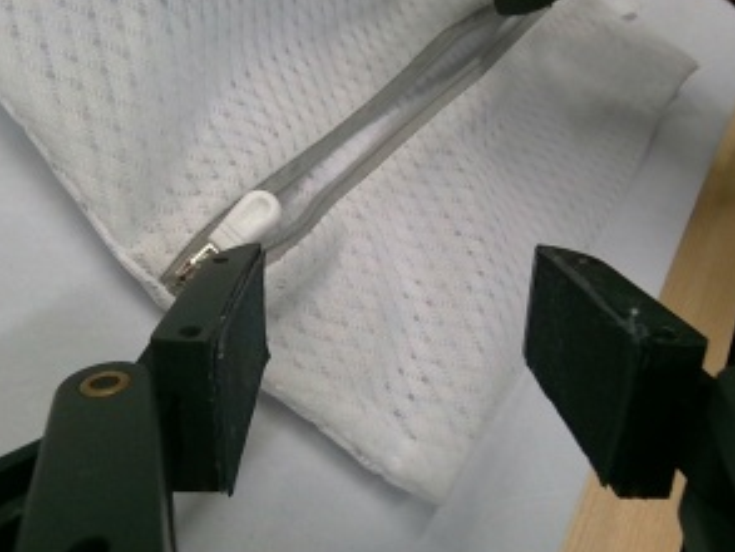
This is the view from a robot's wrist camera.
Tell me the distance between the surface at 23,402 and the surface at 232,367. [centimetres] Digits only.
6.7
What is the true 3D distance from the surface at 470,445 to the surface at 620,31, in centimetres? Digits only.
24.9
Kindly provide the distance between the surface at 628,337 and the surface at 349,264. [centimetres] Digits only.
9.6
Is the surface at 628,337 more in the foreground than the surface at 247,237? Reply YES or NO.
YES
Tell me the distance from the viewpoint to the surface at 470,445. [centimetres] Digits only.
15.0
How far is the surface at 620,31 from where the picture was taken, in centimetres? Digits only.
29.2
